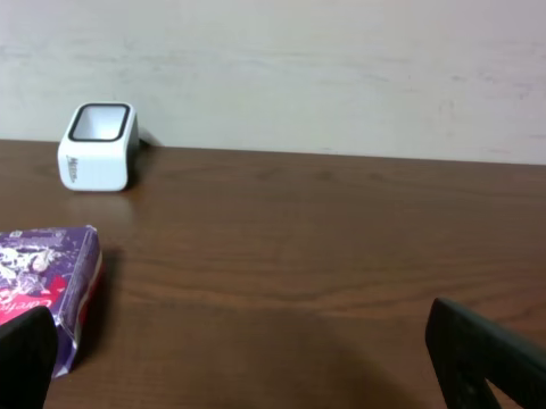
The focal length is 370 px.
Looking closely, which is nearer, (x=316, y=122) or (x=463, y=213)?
(x=463, y=213)

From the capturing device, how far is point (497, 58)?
0.548 metres

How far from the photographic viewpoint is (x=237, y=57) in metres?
0.537

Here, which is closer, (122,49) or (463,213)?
(463,213)

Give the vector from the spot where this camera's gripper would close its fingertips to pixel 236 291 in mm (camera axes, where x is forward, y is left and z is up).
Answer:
(239, 24, -44)

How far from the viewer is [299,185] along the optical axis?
20.26 inches

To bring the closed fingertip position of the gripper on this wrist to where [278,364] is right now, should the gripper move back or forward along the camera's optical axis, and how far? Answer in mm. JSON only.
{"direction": "forward", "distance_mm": 178}

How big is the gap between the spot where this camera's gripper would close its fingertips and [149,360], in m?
0.205

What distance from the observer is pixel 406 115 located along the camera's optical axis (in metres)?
0.586

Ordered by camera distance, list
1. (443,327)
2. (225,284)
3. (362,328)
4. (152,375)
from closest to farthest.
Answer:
(443,327) → (152,375) → (362,328) → (225,284)

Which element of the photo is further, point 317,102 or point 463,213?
point 317,102

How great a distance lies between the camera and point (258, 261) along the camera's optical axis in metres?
0.370

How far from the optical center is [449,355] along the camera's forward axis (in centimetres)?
9.1

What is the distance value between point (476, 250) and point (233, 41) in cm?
40.8

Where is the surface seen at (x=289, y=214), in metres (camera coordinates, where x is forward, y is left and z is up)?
(0.449, -0.018, -0.012)

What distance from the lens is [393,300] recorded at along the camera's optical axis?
1.110ft

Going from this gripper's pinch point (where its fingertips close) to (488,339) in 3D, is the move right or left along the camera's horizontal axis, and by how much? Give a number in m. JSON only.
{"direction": "right", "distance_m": 0.053}

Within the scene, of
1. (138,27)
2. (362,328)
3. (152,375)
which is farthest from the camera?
(138,27)

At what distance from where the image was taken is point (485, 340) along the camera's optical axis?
78 millimetres

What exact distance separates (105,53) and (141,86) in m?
0.070

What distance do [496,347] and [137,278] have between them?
1.032ft

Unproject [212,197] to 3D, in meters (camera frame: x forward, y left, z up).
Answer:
(0.473, 0.080, 0.010)

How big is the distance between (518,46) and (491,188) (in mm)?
198

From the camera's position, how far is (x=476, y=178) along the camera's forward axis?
0.565 m

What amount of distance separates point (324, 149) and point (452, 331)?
53.8 cm

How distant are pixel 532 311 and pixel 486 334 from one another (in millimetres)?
324

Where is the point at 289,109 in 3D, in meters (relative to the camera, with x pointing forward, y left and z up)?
(0.578, -0.024, 0.147)
